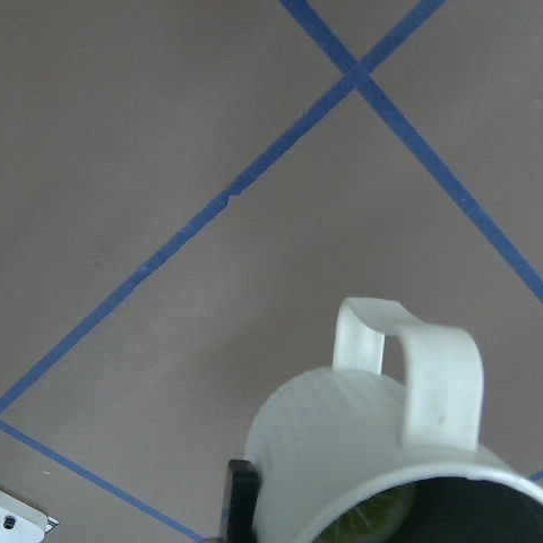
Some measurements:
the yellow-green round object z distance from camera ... 16.6cm
